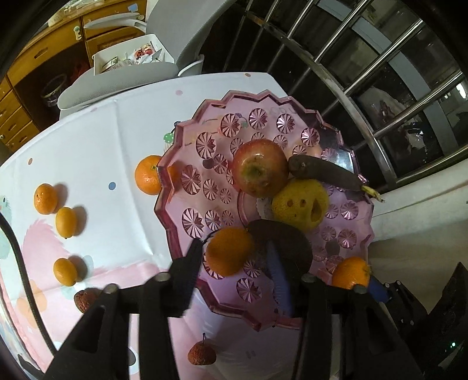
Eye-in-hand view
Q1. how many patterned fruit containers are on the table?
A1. there's just one.

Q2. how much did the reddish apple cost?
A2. can't tell that from the photo.

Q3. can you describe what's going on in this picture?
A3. a dark gripper is reaching in over a white tabletop with a patterned pinkish-purple container of fruit on it. more small orange and brown round items are scattered on the table, and there are shiny metal tubes off to the right.

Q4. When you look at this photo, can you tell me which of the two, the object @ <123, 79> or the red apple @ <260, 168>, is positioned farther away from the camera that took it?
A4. object @ <123, 79>

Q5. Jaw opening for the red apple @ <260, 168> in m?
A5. 0.061

